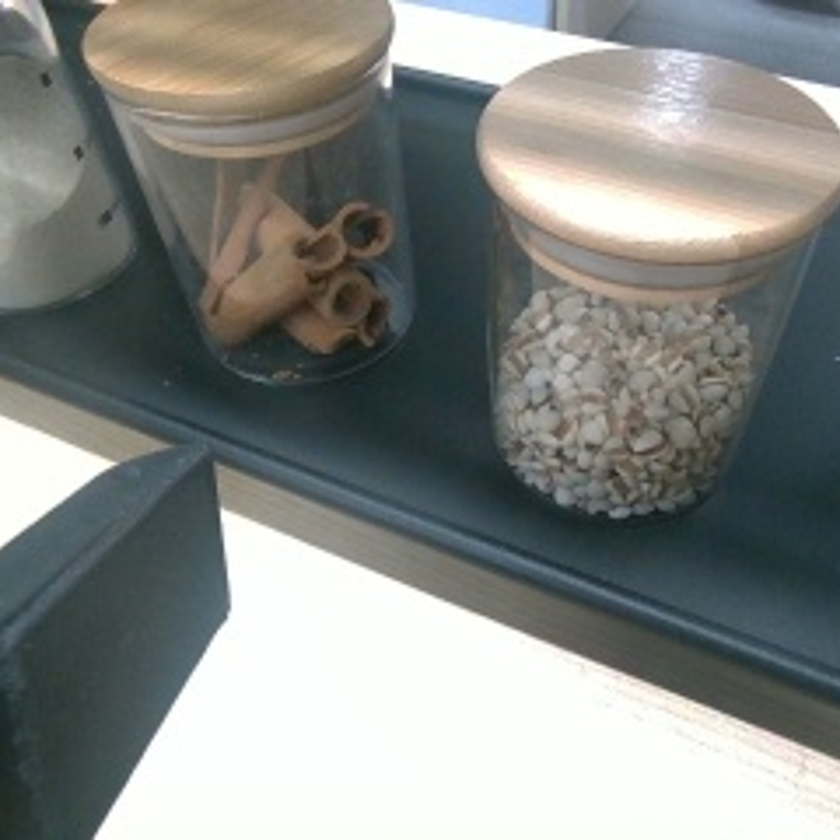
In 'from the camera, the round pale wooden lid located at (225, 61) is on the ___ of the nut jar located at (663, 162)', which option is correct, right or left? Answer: Left.
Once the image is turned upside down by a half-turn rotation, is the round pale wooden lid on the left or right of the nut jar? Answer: Right.
